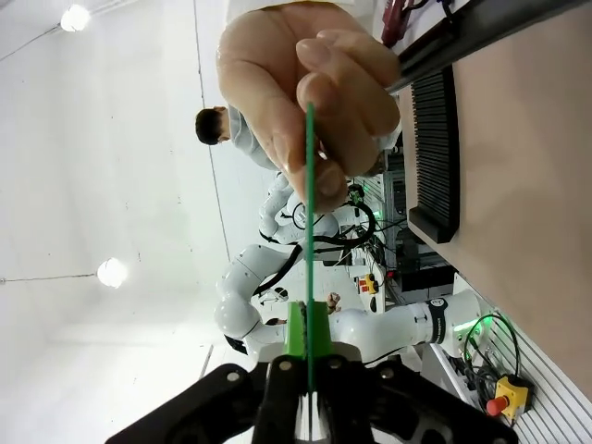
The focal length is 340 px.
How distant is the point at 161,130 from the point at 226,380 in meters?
5.164

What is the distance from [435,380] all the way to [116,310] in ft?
17.565

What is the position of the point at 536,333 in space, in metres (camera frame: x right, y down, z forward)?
(0.341, 0.149, 0.371)

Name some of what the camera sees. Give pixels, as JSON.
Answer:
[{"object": "PCB", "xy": [308, 231]}]

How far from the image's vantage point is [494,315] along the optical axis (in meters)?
0.703

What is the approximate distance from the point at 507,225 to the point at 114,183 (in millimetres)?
5467

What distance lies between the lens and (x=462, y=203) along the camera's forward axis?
0.594 metres

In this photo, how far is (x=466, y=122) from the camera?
52.4 cm

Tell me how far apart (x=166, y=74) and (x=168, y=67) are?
115 mm

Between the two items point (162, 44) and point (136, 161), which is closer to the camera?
point (162, 44)

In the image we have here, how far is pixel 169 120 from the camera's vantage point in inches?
179.35

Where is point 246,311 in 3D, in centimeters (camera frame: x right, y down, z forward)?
(-13.5, 22.0, 86.3)

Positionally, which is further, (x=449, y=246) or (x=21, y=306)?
(x=21, y=306)

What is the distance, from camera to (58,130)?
4.279m

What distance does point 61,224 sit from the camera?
4.801 metres

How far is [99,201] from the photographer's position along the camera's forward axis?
15.802 ft

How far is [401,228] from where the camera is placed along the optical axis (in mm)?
2050

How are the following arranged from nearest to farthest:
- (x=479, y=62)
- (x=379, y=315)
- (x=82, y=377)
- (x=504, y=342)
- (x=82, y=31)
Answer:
(x=479, y=62), (x=504, y=342), (x=379, y=315), (x=82, y=377), (x=82, y=31)
